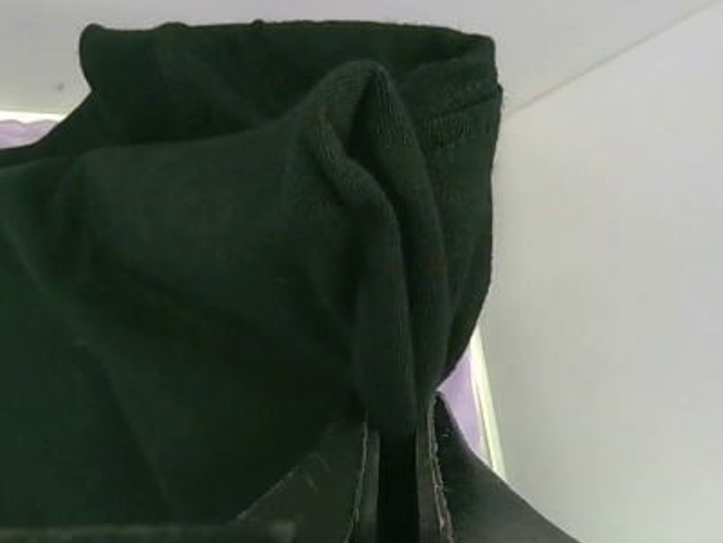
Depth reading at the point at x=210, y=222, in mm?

143 millimetres

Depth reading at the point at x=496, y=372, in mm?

491 millimetres

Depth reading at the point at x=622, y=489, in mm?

411 millimetres

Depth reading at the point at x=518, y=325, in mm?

475 millimetres

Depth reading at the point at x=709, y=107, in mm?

364 millimetres

